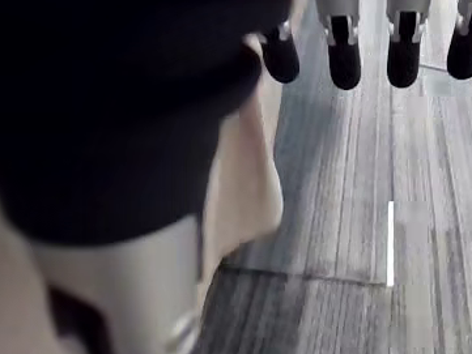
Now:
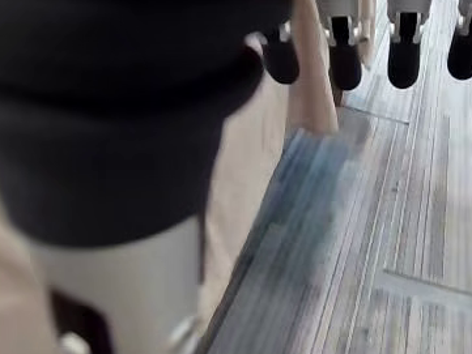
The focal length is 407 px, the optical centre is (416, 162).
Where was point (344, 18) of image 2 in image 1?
on the gripper
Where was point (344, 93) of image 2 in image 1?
out of view
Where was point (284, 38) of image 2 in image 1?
on the gripper
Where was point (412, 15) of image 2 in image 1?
on the gripper
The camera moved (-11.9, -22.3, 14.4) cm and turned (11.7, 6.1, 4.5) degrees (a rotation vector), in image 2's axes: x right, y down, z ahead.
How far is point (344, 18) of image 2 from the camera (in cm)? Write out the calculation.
In image 1: it moves with the camera, so can't triangulate
Estimated depth ≈ 14.4 cm
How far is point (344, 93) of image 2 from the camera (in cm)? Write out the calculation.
In image 1: out of view, so can't triangulate
Estimated depth ≈ 117.6 cm
